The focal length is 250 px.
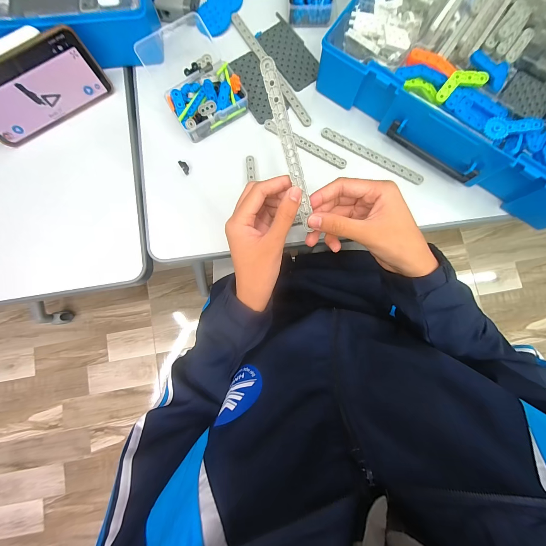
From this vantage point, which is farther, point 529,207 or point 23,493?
point 23,493

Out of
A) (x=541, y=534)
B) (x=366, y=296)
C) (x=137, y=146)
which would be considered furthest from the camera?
(x=366, y=296)

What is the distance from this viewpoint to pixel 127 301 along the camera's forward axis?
0.944m

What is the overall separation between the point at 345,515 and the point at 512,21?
0.510 metres

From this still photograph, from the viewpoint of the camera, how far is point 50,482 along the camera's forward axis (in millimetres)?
851

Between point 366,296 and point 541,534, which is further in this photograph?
point 366,296

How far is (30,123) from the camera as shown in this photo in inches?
13.27

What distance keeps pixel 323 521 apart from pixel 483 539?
0.076m

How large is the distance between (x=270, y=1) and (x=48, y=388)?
4.038ft

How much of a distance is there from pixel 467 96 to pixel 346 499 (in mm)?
398

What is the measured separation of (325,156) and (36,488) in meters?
1.309

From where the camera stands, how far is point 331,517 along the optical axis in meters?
0.141

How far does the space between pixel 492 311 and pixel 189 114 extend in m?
1.126

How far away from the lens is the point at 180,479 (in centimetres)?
20.5

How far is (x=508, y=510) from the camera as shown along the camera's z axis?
0.420 feet

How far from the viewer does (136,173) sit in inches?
13.57

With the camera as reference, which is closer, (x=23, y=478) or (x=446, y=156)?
(x=446, y=156)

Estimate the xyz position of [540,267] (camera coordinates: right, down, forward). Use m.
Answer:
(0.993, -0.022, 0.948)

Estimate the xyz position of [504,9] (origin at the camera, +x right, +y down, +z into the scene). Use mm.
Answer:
(274, -313, 302)

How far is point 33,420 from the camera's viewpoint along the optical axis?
0.861 m

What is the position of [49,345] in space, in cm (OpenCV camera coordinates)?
(-80.5, 25.9, 91.7)

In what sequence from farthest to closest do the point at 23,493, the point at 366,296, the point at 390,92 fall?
the point at 23,493, the point at 366,296, the point at 390,92

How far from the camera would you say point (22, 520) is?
82.6cm
